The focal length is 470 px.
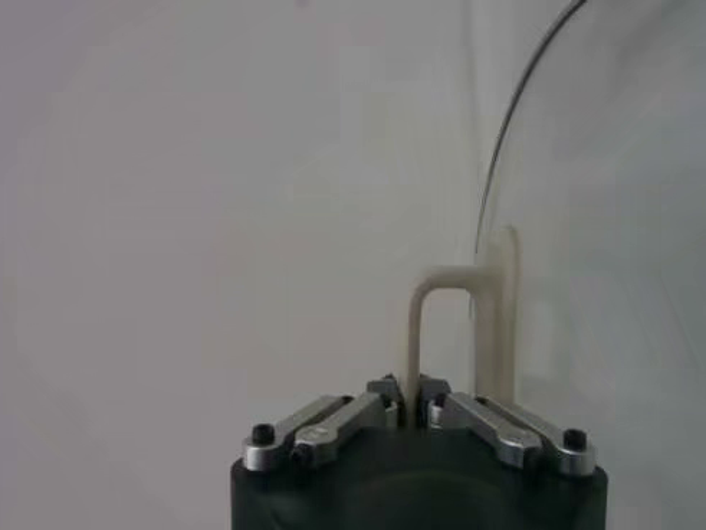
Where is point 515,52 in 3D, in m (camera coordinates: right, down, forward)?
(0.161, -0.210, 0.456)

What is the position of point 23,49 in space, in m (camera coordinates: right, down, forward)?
(-0.402, -0.264, 0.608)

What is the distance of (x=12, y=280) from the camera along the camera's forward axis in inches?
24.84

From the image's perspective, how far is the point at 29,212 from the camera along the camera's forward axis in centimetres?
62.3

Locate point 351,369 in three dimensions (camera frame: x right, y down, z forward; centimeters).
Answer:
(-0.1, 13.4, 61.1)

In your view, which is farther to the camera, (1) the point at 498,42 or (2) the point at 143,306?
(2) the point at 143,306

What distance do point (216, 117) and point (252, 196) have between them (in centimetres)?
10.6

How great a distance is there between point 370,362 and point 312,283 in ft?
0.411

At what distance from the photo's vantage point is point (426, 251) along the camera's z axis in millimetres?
592

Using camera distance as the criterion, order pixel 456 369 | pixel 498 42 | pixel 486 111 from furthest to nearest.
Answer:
pixel 456 369, pixel 486 111, pixel 498 42

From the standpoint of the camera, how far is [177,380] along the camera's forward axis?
0.627m

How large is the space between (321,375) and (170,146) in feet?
1.126

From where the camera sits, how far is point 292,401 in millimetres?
619

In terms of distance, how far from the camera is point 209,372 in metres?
0.624

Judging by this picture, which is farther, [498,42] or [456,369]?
[456,369]

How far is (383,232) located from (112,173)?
346 millimetres

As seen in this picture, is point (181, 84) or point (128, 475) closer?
point (181, 84)

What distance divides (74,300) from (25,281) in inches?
2.60

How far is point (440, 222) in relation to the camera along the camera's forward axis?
58.8cm

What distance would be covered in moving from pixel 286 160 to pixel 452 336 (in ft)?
0.995

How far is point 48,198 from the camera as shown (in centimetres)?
62.0

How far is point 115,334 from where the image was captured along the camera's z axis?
628 mm

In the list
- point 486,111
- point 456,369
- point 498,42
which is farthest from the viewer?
point 456,369
